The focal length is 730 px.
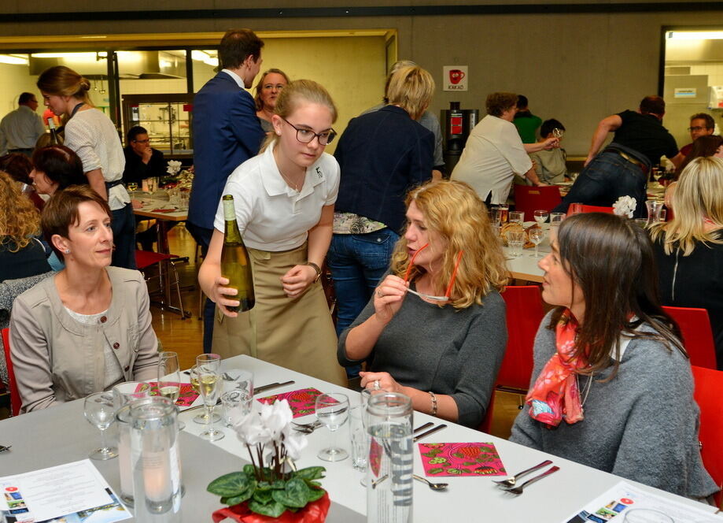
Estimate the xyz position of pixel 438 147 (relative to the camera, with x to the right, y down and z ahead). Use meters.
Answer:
(0.60, -0.89, 5.68)

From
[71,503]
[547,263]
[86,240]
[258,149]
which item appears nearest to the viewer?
[71,503]

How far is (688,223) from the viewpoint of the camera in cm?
306

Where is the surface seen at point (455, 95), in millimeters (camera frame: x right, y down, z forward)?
(1347, -2383, 10492)

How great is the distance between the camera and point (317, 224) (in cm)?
305

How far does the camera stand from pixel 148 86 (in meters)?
11.6

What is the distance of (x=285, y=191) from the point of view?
8.98 ft

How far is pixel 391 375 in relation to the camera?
250 centimetres

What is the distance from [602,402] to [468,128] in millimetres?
7990

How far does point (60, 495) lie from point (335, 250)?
250 centimetres

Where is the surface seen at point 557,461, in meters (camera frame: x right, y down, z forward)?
(0.46, 0.47, 1.72)

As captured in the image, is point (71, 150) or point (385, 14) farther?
point (385, 14)

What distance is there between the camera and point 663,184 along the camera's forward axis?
792 centimetres

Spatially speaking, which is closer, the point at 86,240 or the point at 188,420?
the point at 188,420

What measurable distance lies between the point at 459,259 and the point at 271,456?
1.23 meters

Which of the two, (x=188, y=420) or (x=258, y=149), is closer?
(x=188, y=420)

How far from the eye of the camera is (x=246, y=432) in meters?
1.25

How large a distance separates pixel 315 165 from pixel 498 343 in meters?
1.03

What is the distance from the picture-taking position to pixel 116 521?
1.49 metres

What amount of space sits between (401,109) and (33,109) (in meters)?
8.12

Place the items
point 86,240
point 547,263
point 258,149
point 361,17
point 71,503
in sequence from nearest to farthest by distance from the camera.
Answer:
point 71,503, point 547,263, point 86,240, point 258,149, point 361,17

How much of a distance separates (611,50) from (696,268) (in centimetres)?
823

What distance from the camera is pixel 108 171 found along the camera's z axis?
5.09m
